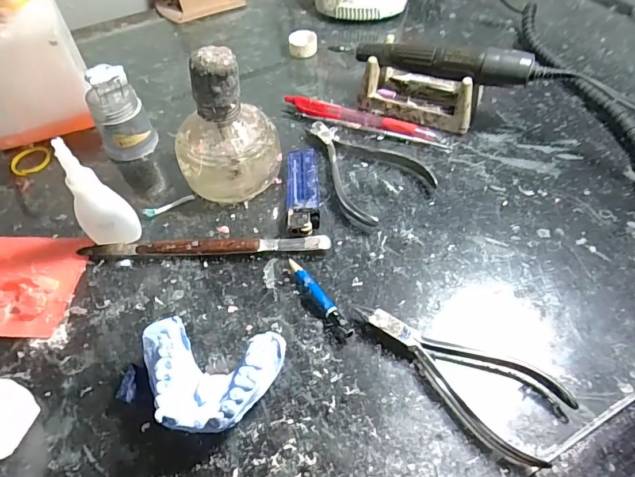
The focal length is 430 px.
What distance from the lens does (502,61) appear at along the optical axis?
332 mm

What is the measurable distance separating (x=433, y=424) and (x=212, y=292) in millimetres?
155

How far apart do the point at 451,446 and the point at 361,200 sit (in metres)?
0.18

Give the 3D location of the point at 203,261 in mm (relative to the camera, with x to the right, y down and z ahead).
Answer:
(-79, 16, 298)

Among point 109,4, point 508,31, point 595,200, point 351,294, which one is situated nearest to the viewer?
point 351,294

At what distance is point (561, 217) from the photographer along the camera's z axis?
0.31 meters

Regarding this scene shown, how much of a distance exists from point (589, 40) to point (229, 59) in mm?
400

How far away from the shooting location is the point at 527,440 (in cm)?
22.4

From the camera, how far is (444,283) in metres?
0.28

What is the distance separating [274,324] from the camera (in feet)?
0.88

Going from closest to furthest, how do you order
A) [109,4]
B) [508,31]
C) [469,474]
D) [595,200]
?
[469,474]
[595,200]
[508,31]
[109,4]

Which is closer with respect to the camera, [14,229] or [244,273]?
[244,273]

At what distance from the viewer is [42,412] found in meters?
0.24

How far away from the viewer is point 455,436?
0.739 ft

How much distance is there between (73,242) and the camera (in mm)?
310

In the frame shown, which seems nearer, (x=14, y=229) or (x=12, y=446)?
(x=12, y=446)

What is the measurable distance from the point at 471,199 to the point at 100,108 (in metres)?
0.29

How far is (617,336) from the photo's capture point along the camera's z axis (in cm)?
25.6

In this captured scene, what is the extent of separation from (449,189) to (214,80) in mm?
189

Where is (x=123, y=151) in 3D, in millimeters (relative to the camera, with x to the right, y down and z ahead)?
(-162, -73, 361)

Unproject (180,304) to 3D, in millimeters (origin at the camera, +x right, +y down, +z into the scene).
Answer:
(-89, 43, 279)

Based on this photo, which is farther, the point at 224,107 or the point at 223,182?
the point at 223,182
